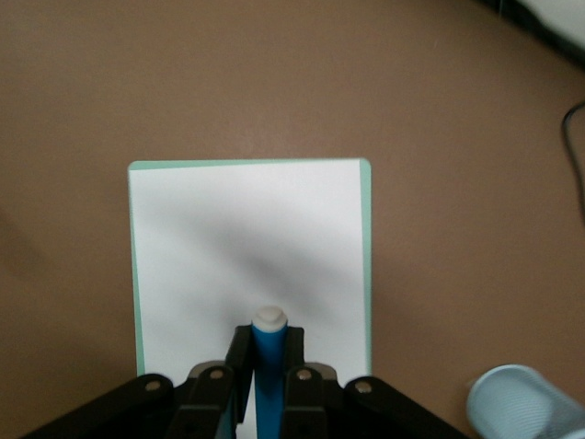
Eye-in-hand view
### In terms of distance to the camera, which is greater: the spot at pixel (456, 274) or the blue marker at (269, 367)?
the spot at pixel (456, 274)

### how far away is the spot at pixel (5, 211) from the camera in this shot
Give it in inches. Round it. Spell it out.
thirteen inches

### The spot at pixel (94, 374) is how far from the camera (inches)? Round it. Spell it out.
thirteen inches

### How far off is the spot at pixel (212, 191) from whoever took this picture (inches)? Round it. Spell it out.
thirteen inches

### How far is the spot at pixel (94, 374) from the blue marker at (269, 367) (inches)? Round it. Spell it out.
eleven inches

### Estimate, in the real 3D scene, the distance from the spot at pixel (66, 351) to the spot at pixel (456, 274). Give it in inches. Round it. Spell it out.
fifteen inches

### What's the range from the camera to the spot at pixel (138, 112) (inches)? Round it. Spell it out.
thirteen inches

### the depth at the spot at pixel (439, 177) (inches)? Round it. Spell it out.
thirteen inches

